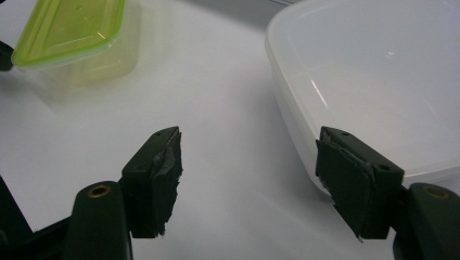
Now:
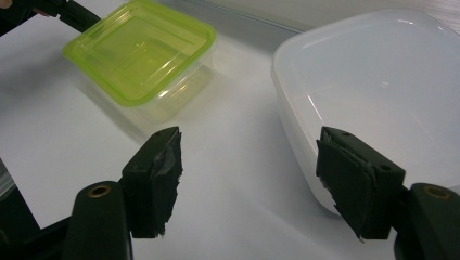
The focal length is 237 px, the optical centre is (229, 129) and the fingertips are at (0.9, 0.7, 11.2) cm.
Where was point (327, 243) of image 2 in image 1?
[322, 227]
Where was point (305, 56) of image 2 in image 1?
[302, 29]
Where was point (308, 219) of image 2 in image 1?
[303, 202]
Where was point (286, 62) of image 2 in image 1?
[282, 35]
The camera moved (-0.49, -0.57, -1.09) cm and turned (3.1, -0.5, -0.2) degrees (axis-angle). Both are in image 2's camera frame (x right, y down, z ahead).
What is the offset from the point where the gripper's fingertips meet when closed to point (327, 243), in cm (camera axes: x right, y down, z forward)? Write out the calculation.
In image 1: (322, 227)
Lens distortion: small
With the camera's turn undone = (322, 227) rotated by (-3.1, 0.5, 0.2) degrees = (326, 243)
Disparity in x = 326 − 327 = -1 px, too small to triangulate
Depth by eye ≈ 15.9 cm
Right of the camera = (x − centre x) × depth / focal length = (327 − 229) × 15.9 / 237 = 6.6 cm
Down from the camera = (y − centre y) × depth / focal length = (243 − 129) × 15.9 / 237 = 7.6 cm
Offset = (right, down, depth) − fingertips = (6.6, 7.6, 15.9) − (0.9, 0.7, 11.2) = (5.7, 6.9, 4.7) cm
Between the fingers? no
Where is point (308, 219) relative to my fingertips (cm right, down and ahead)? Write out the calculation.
In image 1: (303, 202)
Lens distortion: small
With the camera's turn undone = (303, 202) rotated by (-3.1, 0.5, 0.2) degrees = (306, 217)
Disparity in x = 306 − 308 = -2 px, too small to triangulate
Depth by eye ≈ 16.9 cm
Right of the camera = (x − centre x) × depth / focal length = (308 − 229) × 16.9 / 237 = 5.6 cm
Down from the camera = (y − centre y) × depth / focal length = (219 − 129) × 16.9 / 237 = 6.4 cm
Offset = (right, down, depth) − fingertips = (5.6, 6.4, 16.9) − (0.9, 0.7, 11.2) = (4.7, 5.7, 5.7) cm
Between the fingers? no
